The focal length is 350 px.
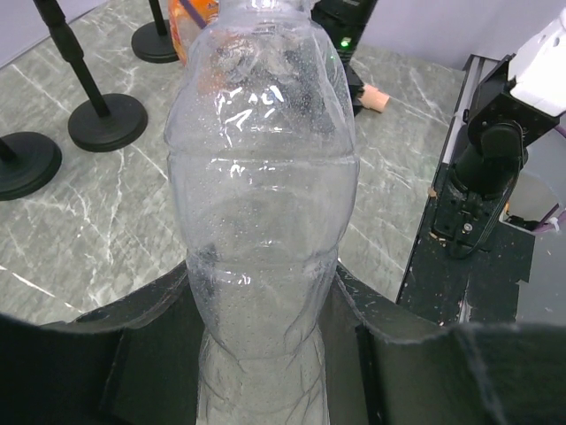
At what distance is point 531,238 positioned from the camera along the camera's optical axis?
405 mm

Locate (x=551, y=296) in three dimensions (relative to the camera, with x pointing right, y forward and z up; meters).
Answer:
(0.290, 0.368, -0.087)

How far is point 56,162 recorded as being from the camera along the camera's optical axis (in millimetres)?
458

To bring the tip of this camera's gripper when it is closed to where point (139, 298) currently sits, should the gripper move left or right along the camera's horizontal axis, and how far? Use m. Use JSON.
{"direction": "left", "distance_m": 0.031}

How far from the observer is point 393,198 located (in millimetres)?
439

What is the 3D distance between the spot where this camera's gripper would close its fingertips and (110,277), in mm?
299

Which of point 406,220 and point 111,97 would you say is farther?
point 111,97

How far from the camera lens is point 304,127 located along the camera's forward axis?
0.075 m

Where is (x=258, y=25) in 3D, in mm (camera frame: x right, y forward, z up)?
(-6, 83, 46)

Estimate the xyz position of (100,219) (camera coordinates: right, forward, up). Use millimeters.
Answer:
(-221, 420, -5)

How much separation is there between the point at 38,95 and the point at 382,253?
57.2cm

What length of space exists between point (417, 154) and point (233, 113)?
455 millimetres

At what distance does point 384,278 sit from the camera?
1.250 ft

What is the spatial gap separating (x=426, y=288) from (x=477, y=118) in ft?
0.604

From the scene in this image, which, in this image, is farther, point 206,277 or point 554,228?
point 554,228

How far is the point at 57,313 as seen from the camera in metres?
0.358

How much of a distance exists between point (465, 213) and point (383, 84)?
0.264 metres

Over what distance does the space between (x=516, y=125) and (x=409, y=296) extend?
199mm

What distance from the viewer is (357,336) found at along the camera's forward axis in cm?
6.9

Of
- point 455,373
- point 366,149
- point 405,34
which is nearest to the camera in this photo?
point 455,373

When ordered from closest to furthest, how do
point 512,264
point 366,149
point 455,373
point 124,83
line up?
point 455,373 → point 512,264 → point 366,149 → point 124,83

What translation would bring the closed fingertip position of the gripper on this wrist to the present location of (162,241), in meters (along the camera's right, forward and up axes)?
(-0.134, 0.255, -0.013)

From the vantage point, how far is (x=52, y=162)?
45.4 centimetres

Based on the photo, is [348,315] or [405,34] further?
[405,34]

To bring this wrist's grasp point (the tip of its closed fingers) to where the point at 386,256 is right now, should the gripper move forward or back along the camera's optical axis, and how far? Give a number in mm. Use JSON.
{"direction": "forward", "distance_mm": 247}

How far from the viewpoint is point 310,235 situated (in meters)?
0.084

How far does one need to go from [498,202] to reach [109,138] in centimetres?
51.3
